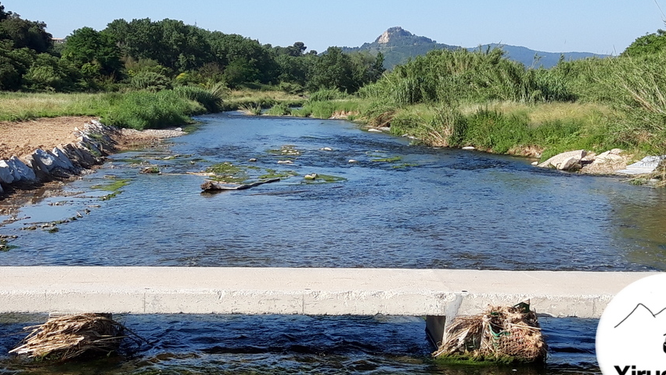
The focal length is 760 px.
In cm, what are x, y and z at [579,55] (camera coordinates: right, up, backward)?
(1817, 974, -5665)

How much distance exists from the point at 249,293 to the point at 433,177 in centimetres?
1258

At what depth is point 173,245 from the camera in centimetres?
968

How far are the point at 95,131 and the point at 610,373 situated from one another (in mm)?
20913

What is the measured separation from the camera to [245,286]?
5639mm

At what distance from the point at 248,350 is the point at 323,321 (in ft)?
3.06

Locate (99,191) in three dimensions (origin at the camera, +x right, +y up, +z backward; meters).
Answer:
(-4.46, -0.08, -14.24)

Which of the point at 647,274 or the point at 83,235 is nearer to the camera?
the point at 647,274

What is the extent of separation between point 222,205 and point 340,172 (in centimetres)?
592

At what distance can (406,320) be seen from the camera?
6.82 m

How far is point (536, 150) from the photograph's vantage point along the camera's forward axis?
75.6 ft

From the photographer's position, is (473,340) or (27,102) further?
(27,102)

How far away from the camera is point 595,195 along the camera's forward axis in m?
14.9

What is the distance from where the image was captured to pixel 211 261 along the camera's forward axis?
8821mm

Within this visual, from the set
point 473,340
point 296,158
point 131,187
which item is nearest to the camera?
point 473,340

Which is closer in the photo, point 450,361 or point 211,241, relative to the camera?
point 450,361

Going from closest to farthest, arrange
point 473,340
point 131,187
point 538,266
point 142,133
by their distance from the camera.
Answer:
point 473,340 → point 538,266 → point 131,187 → point 142,133

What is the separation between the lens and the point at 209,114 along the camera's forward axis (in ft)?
168

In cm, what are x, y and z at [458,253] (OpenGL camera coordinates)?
(156, -82, -963)

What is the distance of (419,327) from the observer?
21.8 feet

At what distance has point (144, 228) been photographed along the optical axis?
10.7m

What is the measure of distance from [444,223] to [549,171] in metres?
8.36

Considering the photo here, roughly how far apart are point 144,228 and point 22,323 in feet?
14.7
